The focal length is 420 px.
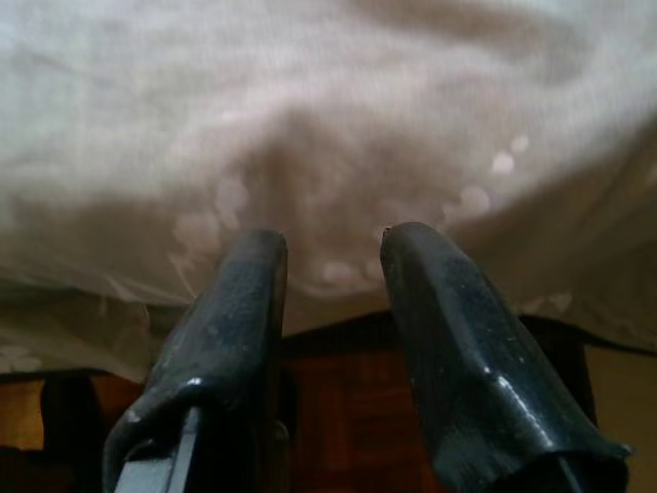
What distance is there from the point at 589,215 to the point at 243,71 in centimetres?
13.5

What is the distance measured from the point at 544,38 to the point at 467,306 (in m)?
0.116

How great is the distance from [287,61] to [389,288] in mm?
84

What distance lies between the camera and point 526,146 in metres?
0.137

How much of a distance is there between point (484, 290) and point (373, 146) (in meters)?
0.083

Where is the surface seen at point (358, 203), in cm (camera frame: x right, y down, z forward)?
(1.1, -1.4, 14.6)

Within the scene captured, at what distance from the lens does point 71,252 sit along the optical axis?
0.161 m

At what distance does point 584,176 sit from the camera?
139 mm

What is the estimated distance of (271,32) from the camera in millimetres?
139

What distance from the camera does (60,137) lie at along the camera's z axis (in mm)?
143

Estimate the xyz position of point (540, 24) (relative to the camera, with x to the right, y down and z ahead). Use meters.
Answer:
(0.069, -0.072, 0.134)

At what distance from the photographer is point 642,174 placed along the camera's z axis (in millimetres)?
141

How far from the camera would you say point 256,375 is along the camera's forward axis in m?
0.056

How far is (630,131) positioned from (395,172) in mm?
74

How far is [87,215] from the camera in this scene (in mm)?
149

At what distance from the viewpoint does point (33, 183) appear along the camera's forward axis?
0.146 meters

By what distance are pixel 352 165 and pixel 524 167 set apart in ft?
0.189

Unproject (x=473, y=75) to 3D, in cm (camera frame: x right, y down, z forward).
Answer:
(4.8, -5.6, 13.7)
